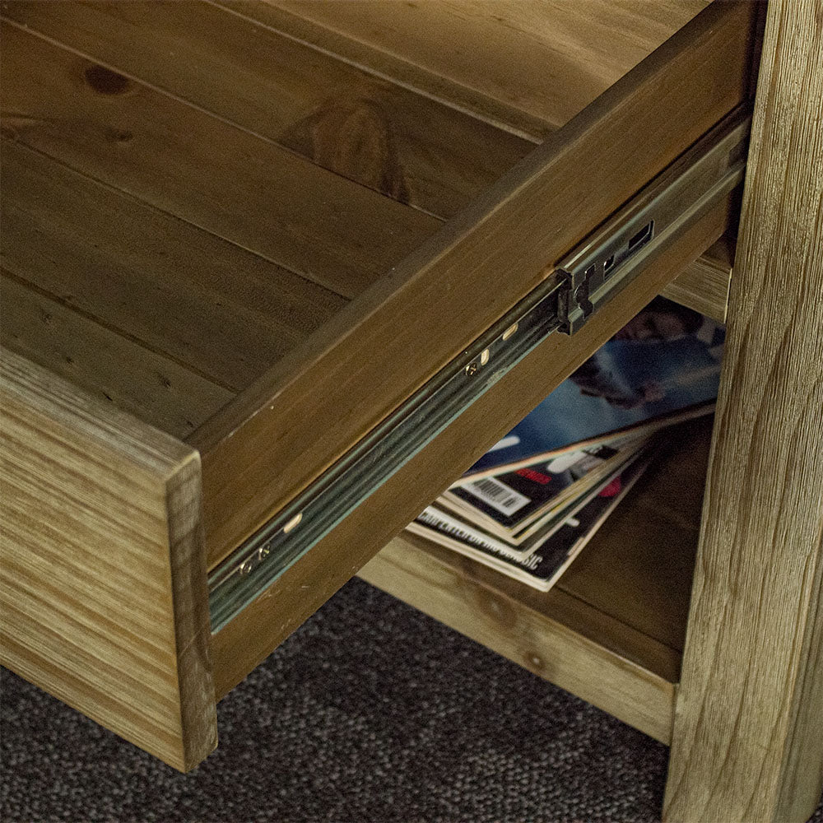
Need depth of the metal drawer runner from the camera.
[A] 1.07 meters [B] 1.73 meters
[A]
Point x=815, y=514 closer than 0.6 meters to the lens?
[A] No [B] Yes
[A]
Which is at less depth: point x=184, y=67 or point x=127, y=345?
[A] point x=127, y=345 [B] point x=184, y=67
[A]
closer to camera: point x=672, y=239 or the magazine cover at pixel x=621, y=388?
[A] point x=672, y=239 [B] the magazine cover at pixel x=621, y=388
[A]
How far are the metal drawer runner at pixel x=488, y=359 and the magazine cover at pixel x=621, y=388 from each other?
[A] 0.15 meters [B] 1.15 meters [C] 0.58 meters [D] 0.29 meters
[C]
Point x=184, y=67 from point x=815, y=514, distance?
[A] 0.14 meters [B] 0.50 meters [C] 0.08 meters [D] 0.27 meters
[B]
